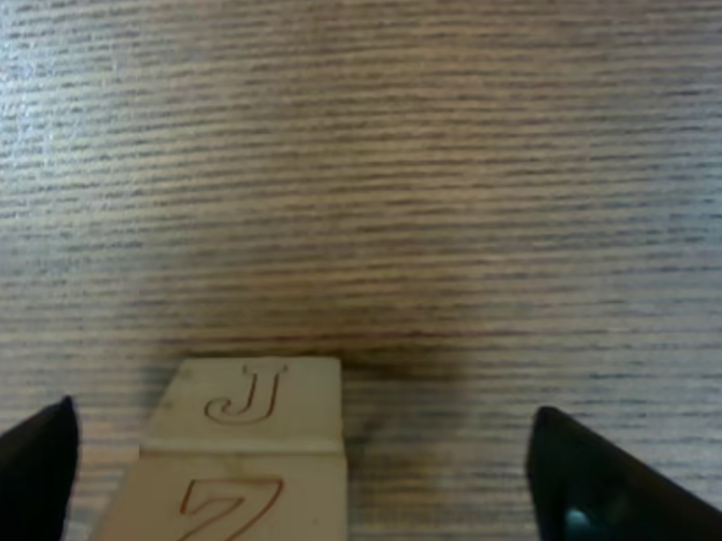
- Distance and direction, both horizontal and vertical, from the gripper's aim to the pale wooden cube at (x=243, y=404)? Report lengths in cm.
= left: 0.9, then up: 0.7
